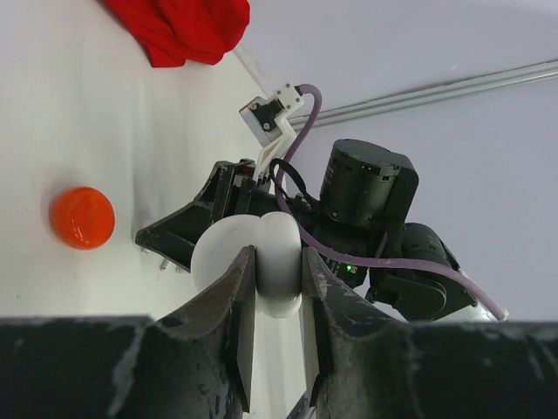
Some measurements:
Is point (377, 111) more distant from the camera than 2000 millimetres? No.
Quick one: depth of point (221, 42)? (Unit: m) 0.446 metres.
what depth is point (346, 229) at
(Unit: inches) 11.2 inches.
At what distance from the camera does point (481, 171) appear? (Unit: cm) 80.8 centimetres.
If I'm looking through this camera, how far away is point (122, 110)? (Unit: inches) 13.2 inches.
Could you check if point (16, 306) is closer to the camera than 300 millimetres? Yes.
